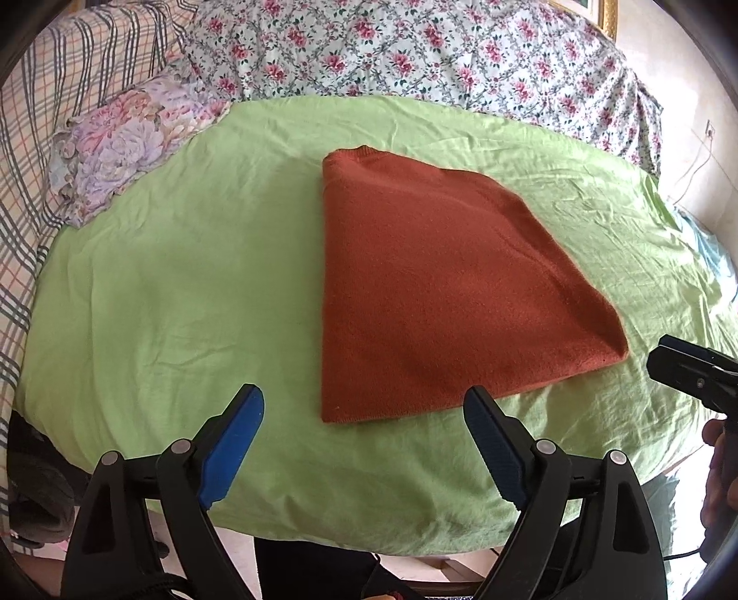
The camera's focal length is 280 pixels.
- Please tell me the depth of the surface at (x=163, y=167) as seen from the camera. I need it in cm. A rough figure will do. Write numbers in words.
- Thirty-eight centimetres.
- Out of the surface at (x=419, y=286) and the surface at (x=444, y=123), which one is the farther away?
- The surface at (x=444, y=123).
- Assess if the surface at (x=313, y=352) is at a larger distance from the camera than the surface at (x=333, y=491).
- Yep.
- Can you measure the surface at (x=444, y=123) to the surface at (x=359, y=339), in cm? A rough figure will do. Write numbers in words.
- Fifty-two centimetres.
